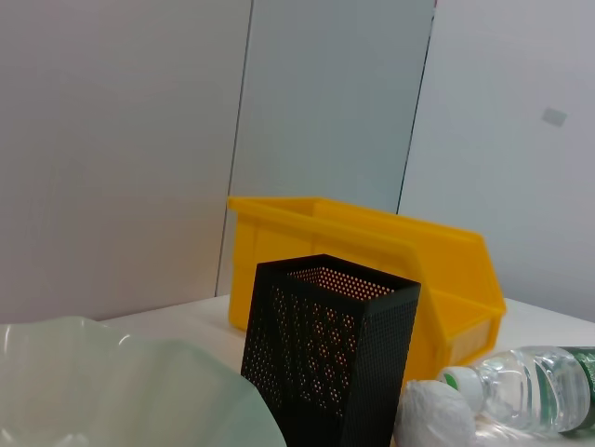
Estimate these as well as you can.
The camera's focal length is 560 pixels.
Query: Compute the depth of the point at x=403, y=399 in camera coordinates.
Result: Approx. 34.6 centimeters
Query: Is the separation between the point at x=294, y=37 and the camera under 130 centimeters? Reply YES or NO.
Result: YES
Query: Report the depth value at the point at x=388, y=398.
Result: Approx. 33.0 centimeters
